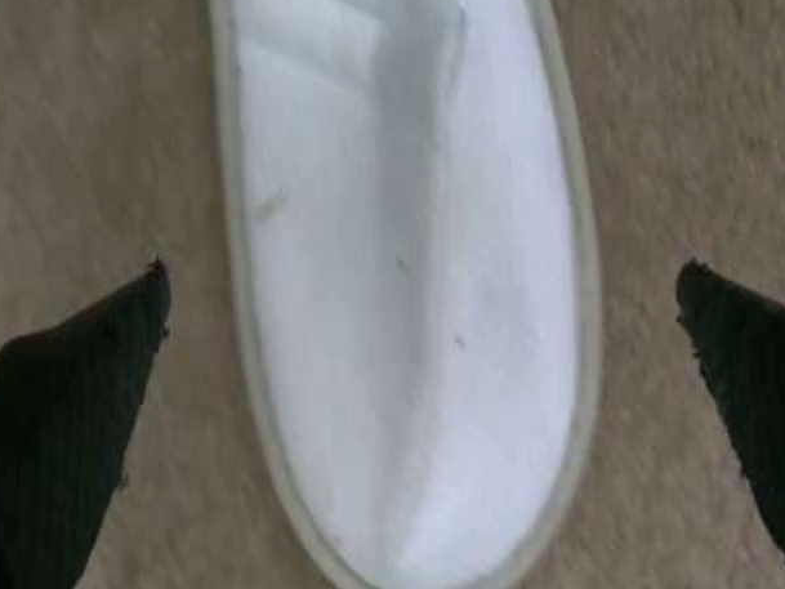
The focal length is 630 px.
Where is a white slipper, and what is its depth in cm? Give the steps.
Location: (415, 250)
Opposite edges: (230, 233), (589, 197)
Span in pixels = sqrt((589 - 230)**2 + (233 - 197)**2) = 361 px
Real span ~ 11.5 cm
Distance = focal length * real span / span in pixels = 630 * 11.5 / 361 = 20.1 cm
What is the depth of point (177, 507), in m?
0.213
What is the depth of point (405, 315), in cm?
20.4
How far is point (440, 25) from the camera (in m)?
0.188
